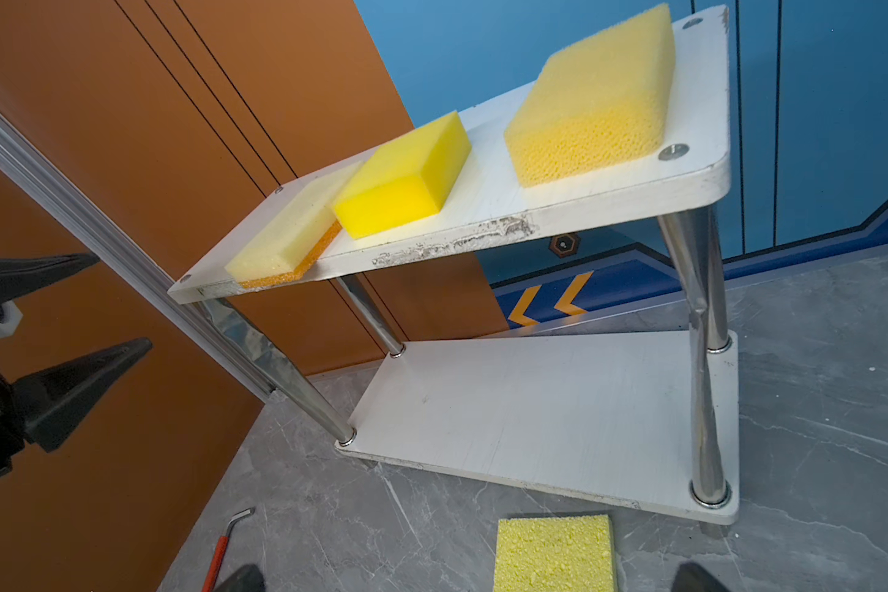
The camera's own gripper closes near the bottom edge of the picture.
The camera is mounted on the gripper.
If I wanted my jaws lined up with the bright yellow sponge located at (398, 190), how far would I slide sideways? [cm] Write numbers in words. Left by four centimetres
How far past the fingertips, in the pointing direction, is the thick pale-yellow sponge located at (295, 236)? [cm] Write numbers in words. Twenty-three centimetres
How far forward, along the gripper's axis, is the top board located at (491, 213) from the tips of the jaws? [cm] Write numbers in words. Sixteen centimetres
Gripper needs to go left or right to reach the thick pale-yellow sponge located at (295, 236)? Left
